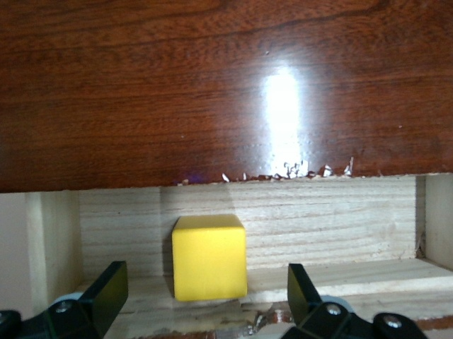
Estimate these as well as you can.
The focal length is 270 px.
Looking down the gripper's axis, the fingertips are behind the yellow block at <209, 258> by 0.020 meters.
